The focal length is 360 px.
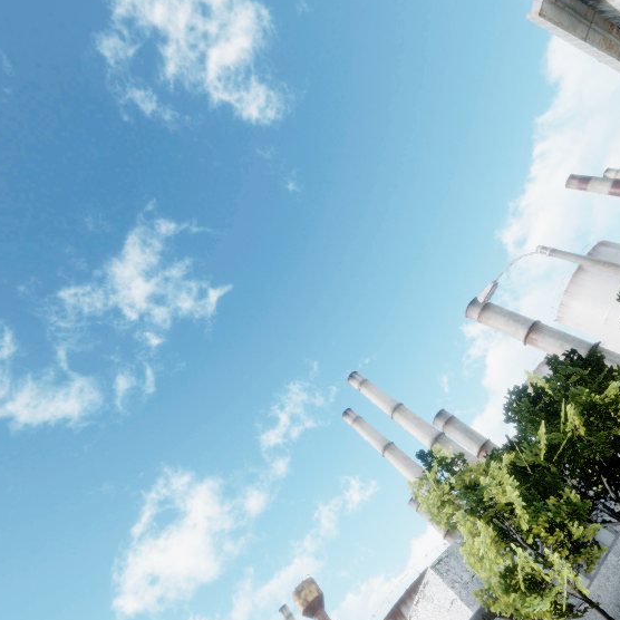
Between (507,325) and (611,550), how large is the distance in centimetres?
6635

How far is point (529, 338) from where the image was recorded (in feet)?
249

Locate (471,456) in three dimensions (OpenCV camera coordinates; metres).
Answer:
(17.74, 16.18, 38.48)

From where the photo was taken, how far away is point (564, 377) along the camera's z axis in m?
20.4

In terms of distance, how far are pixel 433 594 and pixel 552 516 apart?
29.8 feet

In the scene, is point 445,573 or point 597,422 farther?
point 445,573

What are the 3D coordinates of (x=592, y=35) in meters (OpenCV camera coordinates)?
(8.08, -7.78, 10.60)

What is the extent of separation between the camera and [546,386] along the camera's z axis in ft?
64.9

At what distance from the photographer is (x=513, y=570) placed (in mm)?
11765

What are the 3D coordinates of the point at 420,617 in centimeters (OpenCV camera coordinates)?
(625, 1718, 1918)

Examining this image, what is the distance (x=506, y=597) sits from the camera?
1278 cm

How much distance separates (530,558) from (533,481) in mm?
3790

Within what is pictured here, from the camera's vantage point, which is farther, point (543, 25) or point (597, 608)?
point (597, 608)

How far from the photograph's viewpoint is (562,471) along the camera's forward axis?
14.8 meters

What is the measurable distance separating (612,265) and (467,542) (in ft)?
34.9

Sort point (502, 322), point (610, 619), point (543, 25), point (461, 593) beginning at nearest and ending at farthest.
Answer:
point (543, 25)
point (610, 619)
point (461, 593)
point (502, 322)

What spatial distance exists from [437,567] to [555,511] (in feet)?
26.3

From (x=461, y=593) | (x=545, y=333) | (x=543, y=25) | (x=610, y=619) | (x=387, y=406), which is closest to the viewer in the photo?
(x=543, y=25)

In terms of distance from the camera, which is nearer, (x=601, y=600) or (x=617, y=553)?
(x=601, y=600)

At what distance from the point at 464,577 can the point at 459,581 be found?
1.21ft

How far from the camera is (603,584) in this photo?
17.6m

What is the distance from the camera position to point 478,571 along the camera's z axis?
43.5 feet

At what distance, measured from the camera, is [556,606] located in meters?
12.4
